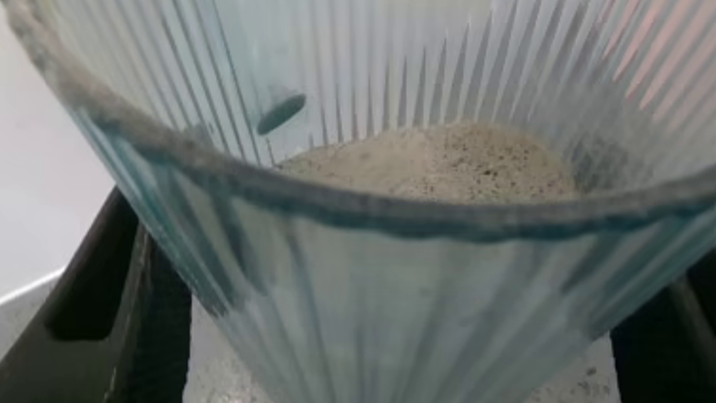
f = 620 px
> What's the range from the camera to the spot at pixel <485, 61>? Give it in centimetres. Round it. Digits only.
14
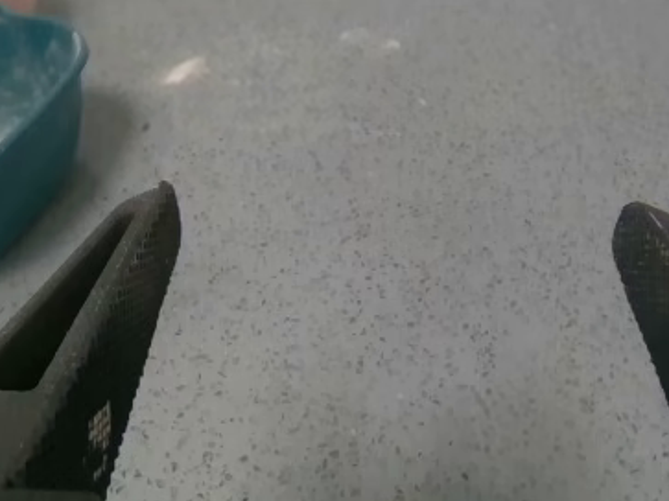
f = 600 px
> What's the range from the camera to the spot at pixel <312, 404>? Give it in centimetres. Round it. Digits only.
28
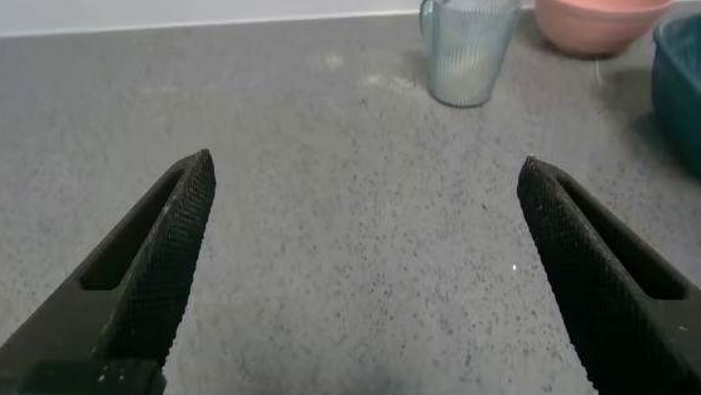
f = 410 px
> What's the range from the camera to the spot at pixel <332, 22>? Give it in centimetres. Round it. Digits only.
62
